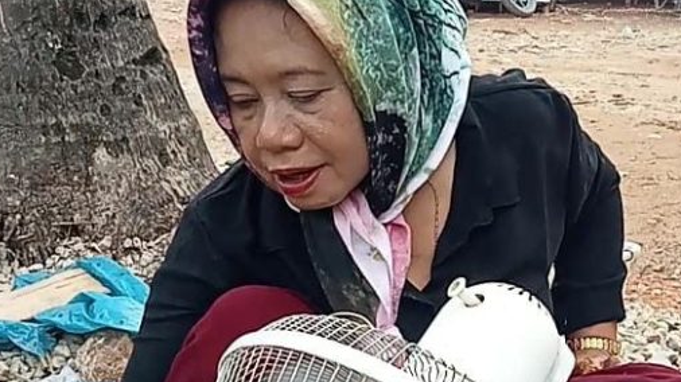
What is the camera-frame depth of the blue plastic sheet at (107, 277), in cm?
346.7
